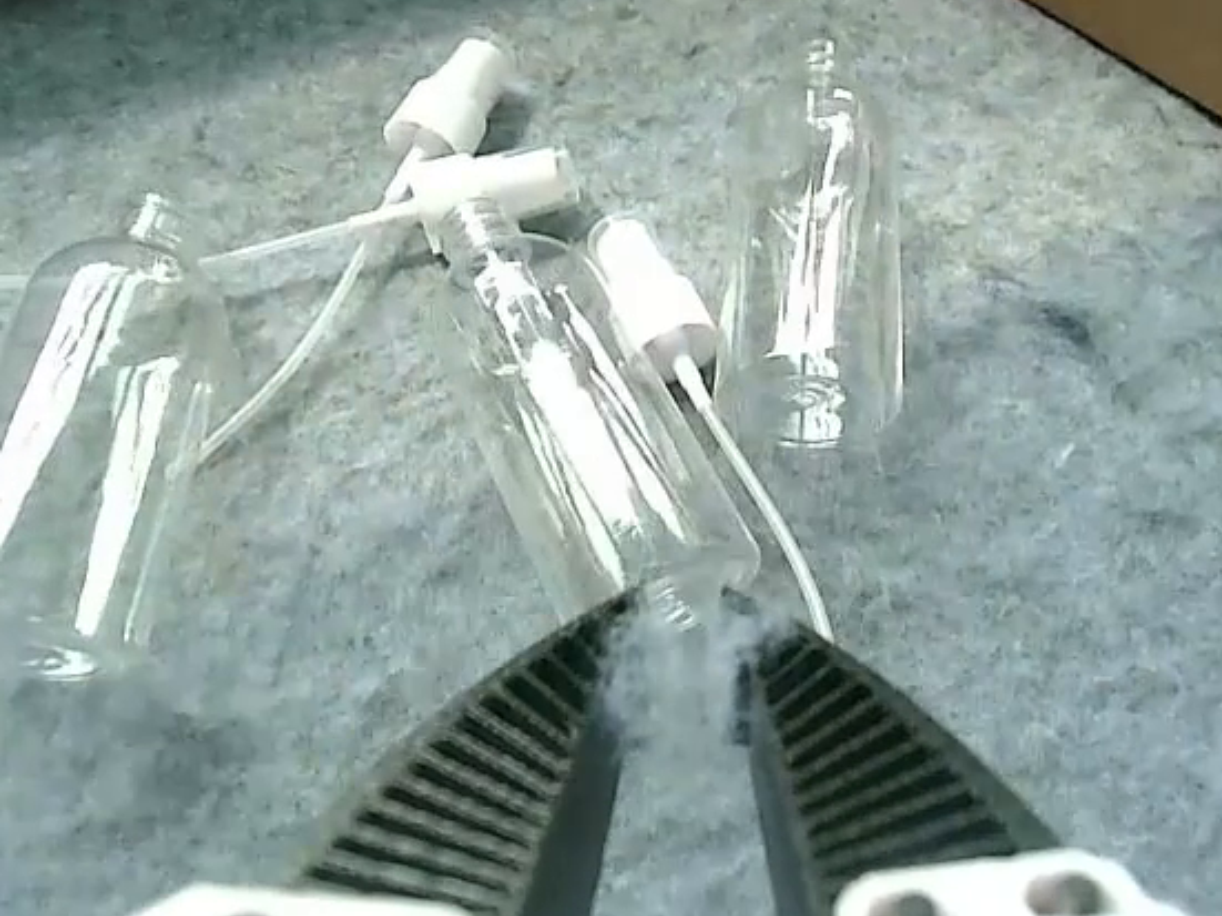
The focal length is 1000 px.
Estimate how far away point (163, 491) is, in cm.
22.3
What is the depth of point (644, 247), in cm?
25.0
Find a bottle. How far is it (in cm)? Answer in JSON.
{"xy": [116, 360], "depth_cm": 20.9}
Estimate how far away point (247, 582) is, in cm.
22.2
